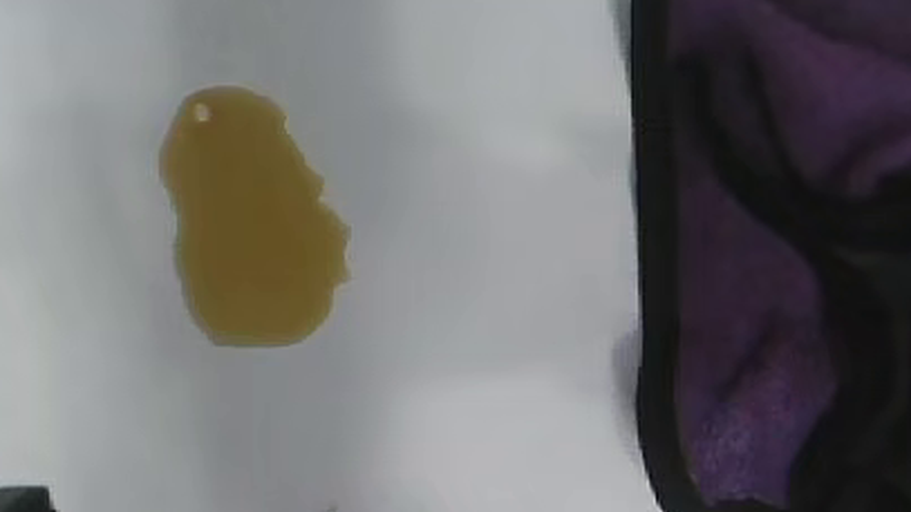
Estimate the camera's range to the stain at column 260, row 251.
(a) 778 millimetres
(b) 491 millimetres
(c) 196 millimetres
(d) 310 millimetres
d
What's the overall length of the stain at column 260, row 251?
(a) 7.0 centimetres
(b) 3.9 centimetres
a
